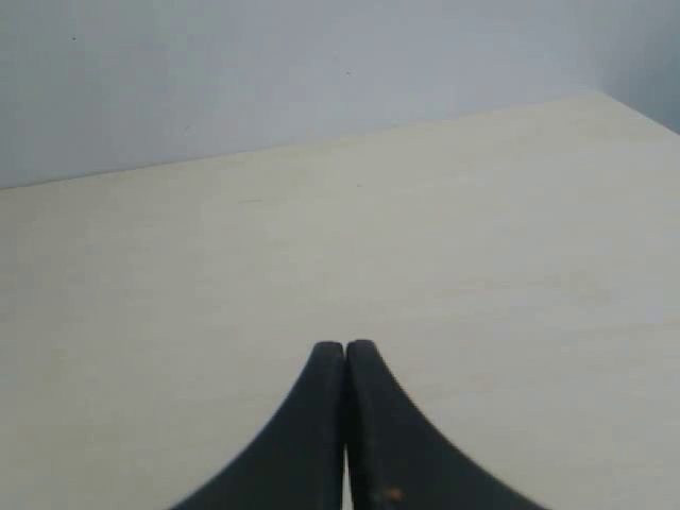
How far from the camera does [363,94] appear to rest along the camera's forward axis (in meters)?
0.661

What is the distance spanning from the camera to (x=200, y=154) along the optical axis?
2.235ft

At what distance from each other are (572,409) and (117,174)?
577mm

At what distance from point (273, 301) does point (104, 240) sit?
0.723 ft

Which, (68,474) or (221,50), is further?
(221,50)

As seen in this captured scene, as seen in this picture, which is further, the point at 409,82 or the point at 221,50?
the point at 409,82

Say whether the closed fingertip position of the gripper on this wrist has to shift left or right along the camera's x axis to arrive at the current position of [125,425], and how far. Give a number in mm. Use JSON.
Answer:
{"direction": "left", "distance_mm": 136}

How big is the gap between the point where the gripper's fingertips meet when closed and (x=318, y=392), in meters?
0.029

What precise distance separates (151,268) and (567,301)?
1.153 ft

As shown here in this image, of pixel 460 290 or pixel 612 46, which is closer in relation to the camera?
pixel 460 290

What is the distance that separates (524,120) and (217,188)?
389 millimetres

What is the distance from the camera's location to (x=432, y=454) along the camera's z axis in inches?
2.89

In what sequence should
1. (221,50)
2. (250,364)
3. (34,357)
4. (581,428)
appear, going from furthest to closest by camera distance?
(221,50)
(34,357)
(250,364)
(581,428)

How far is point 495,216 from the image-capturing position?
1.598 feet

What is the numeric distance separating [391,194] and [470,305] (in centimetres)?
18.6

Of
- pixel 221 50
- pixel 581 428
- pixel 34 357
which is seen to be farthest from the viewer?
pixel 221 50

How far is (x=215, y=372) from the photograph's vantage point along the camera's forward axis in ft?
1.193

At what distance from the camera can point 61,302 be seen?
45.2cm

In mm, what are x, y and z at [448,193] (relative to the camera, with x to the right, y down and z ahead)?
(112, -41, 531)

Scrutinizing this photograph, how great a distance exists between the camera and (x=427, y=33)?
0.626 meters

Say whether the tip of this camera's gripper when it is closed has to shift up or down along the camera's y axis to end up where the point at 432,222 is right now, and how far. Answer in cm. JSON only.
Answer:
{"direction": "up", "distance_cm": 4.5}

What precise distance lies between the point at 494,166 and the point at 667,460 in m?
0.352

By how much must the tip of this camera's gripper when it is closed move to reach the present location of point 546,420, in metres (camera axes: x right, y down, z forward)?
(0.118, 0.073, 0.183)

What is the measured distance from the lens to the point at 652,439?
0.286 meters

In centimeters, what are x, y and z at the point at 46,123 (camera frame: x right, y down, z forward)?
(-35.0, -13.3, 63.5)

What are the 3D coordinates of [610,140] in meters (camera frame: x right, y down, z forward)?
(0.303, -0.105, 0.589)

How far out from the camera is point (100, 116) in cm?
63.8
